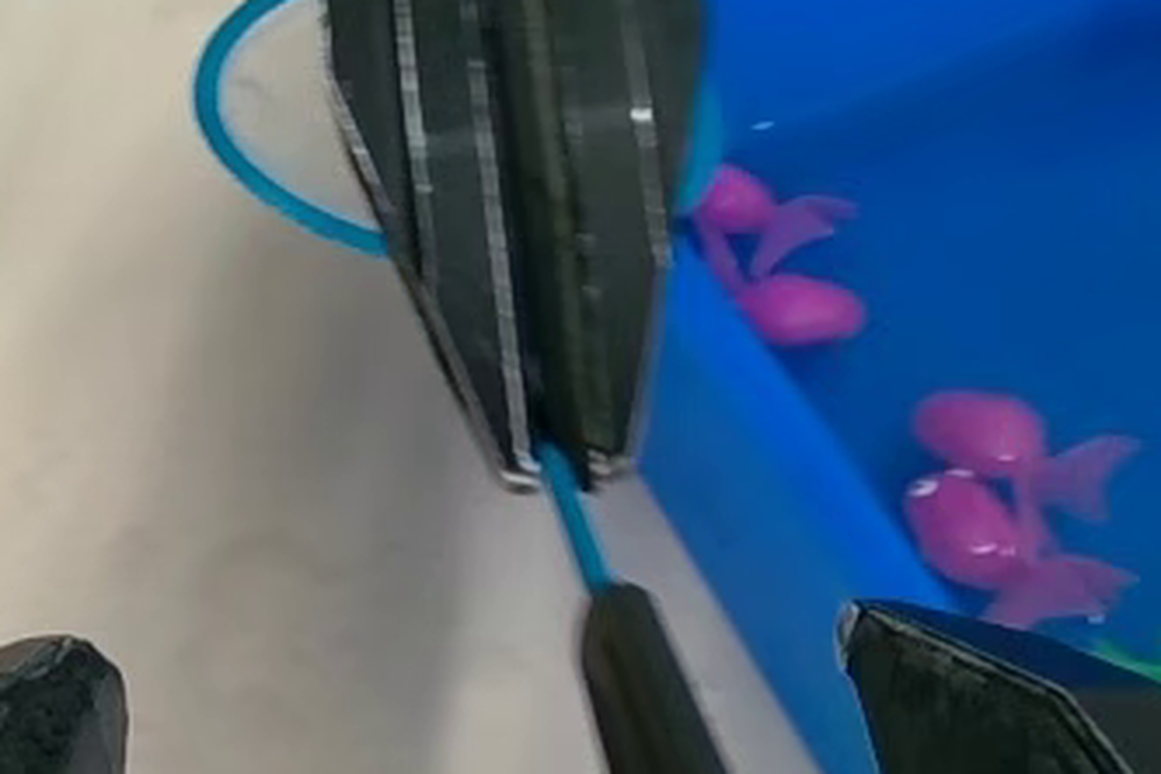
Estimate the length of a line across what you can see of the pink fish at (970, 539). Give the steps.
Physical size ≈ 3.7 cm
Edges: (903, 496), (1094, 619)
Apparent size = √((1094 - 903)² + (619 - 496)²) = 227 px
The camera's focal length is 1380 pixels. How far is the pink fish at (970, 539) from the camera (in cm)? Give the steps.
Distance = focal length · physical size / apparent size = 1380 · 3.7 / 227 = 22.5 cm
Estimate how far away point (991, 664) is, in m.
0.081
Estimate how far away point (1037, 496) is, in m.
0.244
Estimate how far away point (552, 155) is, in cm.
11.5
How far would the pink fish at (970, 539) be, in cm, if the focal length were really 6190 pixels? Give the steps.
Distance = focal length · physical size / apparent size = 6190 · 3.7 / 227 = 100.9 cm
